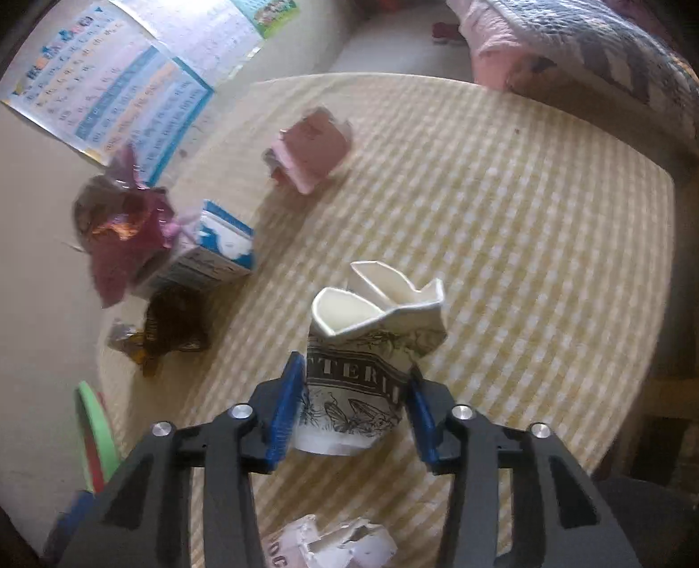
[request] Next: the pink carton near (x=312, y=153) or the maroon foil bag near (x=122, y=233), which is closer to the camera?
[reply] the maroon foil bag
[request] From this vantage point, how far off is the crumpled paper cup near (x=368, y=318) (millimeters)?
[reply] approx. 92 mm
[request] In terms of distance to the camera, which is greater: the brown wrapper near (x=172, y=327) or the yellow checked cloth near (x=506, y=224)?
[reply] the brown wrapper
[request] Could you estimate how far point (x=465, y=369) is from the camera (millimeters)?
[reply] approx. 113 mm
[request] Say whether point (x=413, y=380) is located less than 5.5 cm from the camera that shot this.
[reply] no
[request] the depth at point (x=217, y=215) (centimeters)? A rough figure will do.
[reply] approx. 16 cm
